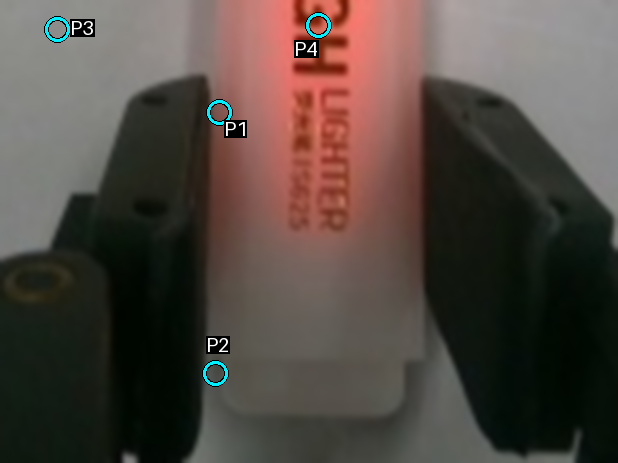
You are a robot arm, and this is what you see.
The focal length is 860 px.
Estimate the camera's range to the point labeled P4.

Looks like 91 millimetres.

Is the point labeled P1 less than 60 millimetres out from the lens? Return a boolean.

false

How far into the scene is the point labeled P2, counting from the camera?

Roughly 96 millimetres from the viewpoint.

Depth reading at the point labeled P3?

Roughly 109 millimetres from the viewpoint.

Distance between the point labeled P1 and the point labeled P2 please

Looks like 29 millimetres.

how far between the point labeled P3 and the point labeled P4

Looks like 39 millimetres.

